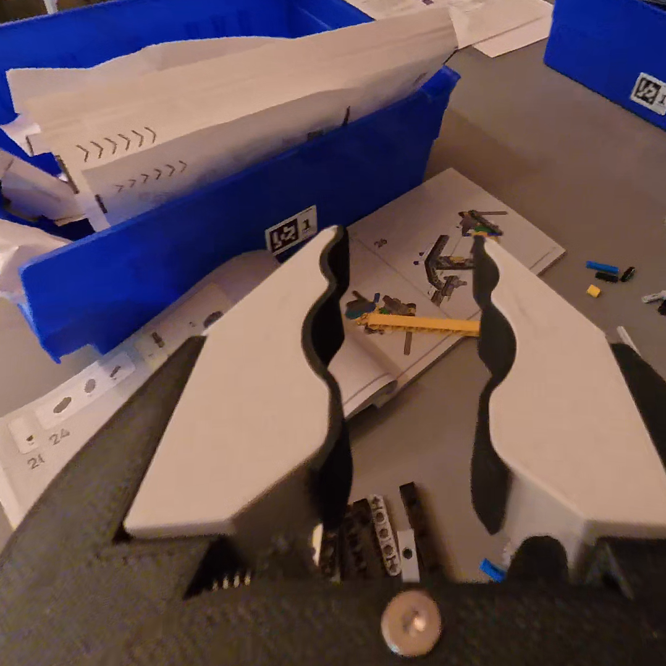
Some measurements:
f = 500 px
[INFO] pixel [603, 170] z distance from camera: 41.2 centimeters
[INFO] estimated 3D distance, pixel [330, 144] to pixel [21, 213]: 21.6 centimeters
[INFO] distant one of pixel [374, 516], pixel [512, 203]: pixel [512, 203]
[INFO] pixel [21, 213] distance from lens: 36.6 centimeters
